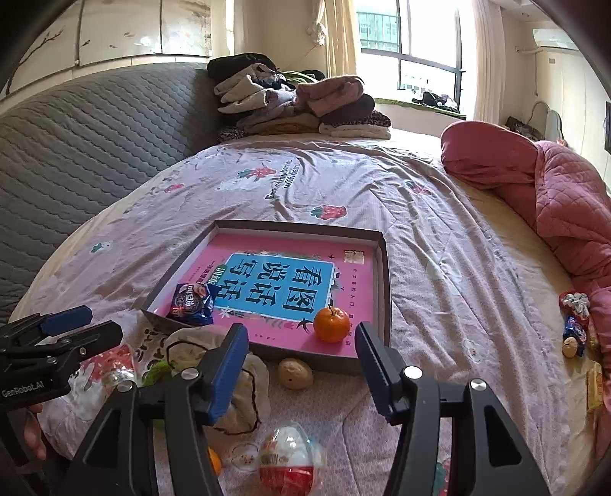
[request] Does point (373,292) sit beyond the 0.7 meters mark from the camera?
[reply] no
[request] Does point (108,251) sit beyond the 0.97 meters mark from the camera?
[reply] no
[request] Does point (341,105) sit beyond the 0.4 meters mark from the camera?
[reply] yes
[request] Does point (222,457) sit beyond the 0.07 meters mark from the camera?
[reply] yes
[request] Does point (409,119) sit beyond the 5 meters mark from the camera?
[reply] no
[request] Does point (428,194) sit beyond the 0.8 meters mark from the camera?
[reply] no
